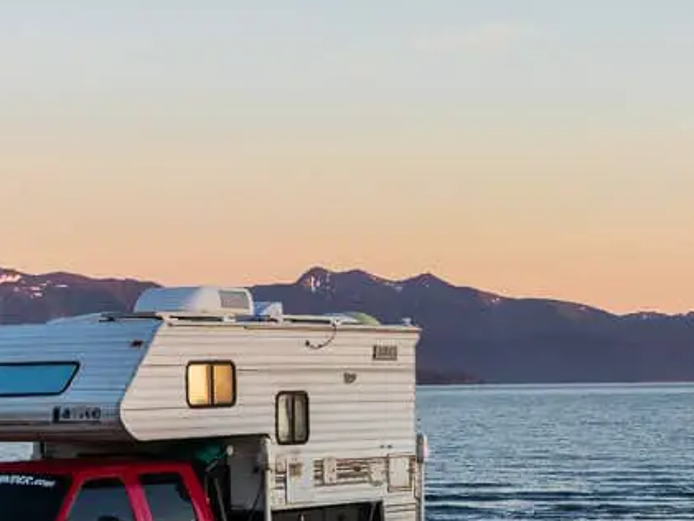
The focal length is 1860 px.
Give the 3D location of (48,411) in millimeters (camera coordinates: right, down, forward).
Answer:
(-2499, 1274, 15949)

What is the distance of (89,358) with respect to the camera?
16.2 m

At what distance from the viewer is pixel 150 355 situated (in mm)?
15999

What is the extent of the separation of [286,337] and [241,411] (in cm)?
99

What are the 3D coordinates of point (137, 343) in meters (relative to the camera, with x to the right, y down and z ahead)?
(-1.77, 0.71, 16.04)

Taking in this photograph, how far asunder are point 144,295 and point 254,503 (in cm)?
219

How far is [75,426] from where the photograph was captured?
15775mm

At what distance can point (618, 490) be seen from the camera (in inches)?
2516

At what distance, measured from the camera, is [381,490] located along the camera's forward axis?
19039 millimetres

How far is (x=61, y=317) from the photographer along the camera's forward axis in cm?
1827

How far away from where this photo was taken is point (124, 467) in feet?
51.9

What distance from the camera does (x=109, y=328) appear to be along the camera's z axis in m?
16.3

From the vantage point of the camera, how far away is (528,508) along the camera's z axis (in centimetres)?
5511

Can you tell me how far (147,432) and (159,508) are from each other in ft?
2.20

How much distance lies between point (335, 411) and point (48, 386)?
10.9 ft

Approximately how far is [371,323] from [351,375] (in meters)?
0.75

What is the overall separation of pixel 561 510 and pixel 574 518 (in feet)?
10.2

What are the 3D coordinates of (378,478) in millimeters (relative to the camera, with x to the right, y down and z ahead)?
(321, 2232, 18997)
